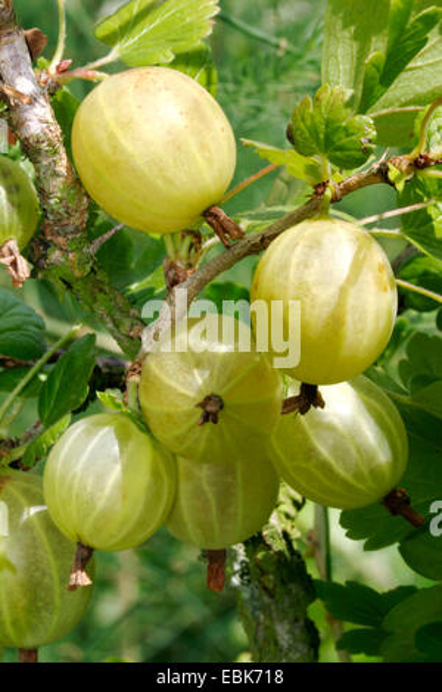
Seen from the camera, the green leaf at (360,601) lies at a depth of 8.2 in.
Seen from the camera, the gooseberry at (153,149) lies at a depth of 6.4 in.
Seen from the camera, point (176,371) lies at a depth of 6.4 in.
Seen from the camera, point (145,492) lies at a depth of 6.6 in.
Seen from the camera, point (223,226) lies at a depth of 6.6 in.
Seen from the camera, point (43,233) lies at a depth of 7.4 in.
